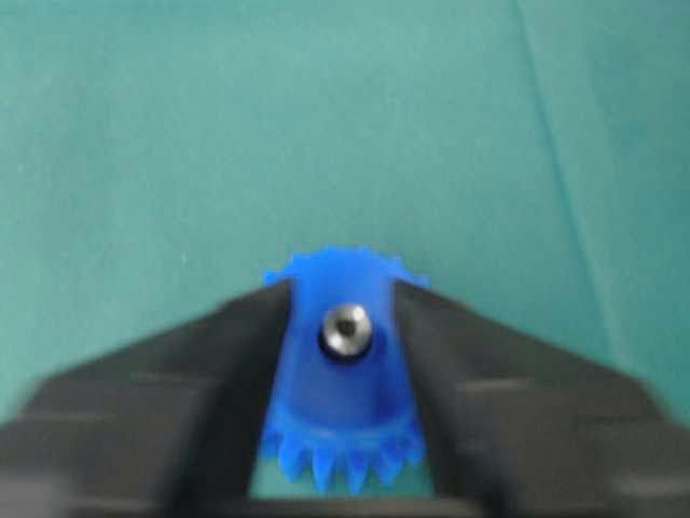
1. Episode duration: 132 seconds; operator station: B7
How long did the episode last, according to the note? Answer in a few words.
132 seconds
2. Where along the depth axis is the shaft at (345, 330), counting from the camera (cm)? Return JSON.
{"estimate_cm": 17.0}
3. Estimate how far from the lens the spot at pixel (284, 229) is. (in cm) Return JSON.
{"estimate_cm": 23.4}
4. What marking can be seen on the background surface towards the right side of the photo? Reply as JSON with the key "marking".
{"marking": "a long, nearly straight line"}
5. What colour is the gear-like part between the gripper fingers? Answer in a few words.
Blue
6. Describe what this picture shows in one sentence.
A blue toothed part with a shiny metal piece at its centre sits between two blurry dark gripper fingers, above a green surface.
